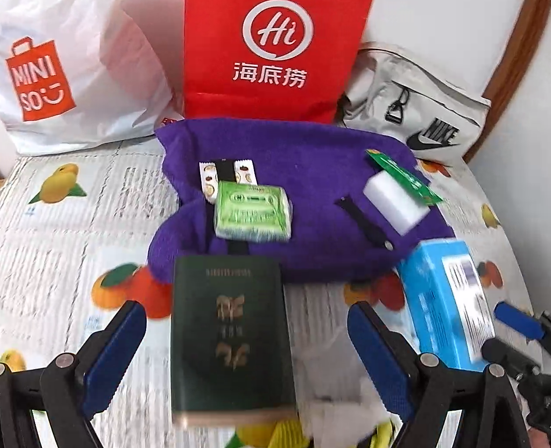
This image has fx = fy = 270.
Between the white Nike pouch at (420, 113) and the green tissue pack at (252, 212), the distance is 337 millimetres.
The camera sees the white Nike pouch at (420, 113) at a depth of 375 millimetres.
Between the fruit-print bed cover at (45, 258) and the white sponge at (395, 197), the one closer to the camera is the fruit-print bed cover.
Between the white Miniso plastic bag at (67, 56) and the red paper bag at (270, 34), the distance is 229 millimetres.
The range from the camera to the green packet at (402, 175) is 321 millimetres.
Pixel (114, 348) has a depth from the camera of 73 millimetres.
